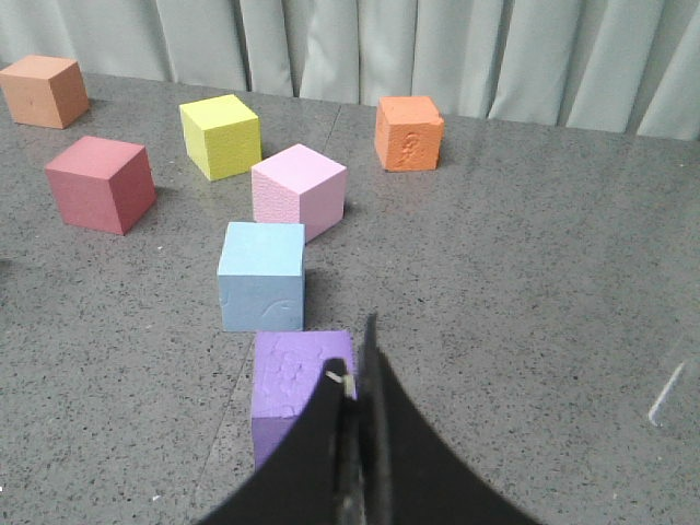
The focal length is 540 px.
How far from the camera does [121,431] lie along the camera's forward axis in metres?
0.34

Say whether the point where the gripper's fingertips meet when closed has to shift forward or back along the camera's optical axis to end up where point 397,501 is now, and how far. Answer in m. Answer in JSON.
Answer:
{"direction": "back", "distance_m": 0.051}

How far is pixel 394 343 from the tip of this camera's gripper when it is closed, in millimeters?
294

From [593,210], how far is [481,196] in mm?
113

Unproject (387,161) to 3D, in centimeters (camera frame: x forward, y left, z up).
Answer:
(58.7, -4.5, 9.7)

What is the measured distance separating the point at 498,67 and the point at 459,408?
18.73 inches

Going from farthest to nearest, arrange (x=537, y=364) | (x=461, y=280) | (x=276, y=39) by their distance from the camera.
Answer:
1. (x=276, y=39)
2. (x=461, y=280)
3. (x=537, y=364)

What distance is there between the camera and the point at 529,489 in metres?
0.33

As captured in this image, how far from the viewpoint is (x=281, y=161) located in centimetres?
48.5

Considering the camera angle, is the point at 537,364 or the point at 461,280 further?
the point at 461,280

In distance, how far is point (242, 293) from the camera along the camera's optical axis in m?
0.38

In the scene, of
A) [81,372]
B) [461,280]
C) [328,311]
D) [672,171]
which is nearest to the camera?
[81,372]

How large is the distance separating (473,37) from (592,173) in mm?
217

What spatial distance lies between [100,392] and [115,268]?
125 mm

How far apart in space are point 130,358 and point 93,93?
0.46 metres

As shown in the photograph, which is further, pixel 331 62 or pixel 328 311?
pixel 331 62

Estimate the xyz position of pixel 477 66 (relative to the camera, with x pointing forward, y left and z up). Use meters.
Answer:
(0.677, -0.164, 0.229)

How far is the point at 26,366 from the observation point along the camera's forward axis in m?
0.37

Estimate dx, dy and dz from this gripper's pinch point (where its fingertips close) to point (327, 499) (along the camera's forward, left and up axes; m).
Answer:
(-0.050, 0.005, 0.002)

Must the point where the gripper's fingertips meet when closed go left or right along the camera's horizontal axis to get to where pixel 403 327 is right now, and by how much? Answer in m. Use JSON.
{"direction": "right", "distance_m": 0.041}

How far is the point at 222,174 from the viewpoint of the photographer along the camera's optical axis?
56.4cm

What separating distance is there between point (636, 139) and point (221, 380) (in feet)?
1.95

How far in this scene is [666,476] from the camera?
336mm

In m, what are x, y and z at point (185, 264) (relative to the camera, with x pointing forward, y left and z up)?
(0.462, 0.138, -0.012)

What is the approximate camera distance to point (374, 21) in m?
0.66

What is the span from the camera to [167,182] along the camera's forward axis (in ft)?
1.83

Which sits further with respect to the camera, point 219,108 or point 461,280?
point 219,108
